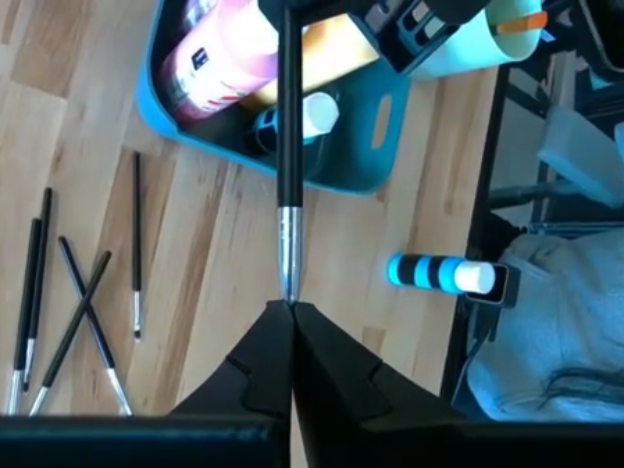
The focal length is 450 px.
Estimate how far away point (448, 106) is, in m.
0.500
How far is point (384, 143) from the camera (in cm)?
36.6
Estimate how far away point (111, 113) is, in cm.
33.2
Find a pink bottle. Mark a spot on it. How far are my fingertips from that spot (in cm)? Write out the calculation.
Where the fingertips would meet: at (291, 332), depth ~ 11.0 cm
Pink bottle: at (221, 64), depth ~ 23.7 cm
Forward = object depth - fingertip depth = 23.7 - 11.0 = 12.7 cm
Right of the fingertips ~ -2.5 cm
Down from the fingertips ~ -11.9 cm
Distance = sqrt(forward**2 + right**2 + down**2) = sqrt(12.7**2 + (-2.5)**2 + (-11.9)**2) = 17.6 cm
